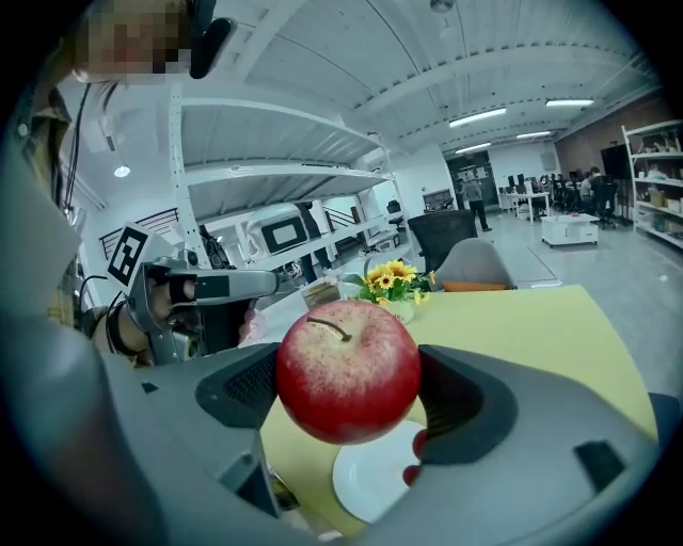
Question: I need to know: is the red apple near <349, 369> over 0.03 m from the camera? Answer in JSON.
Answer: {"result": true}

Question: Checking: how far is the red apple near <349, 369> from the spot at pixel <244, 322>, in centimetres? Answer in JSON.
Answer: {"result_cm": 15.5}

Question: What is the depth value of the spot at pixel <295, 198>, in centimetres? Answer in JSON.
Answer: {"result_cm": 139.5}

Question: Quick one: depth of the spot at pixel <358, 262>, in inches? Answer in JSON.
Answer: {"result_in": 68.7}

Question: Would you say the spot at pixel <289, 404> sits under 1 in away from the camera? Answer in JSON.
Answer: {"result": false}

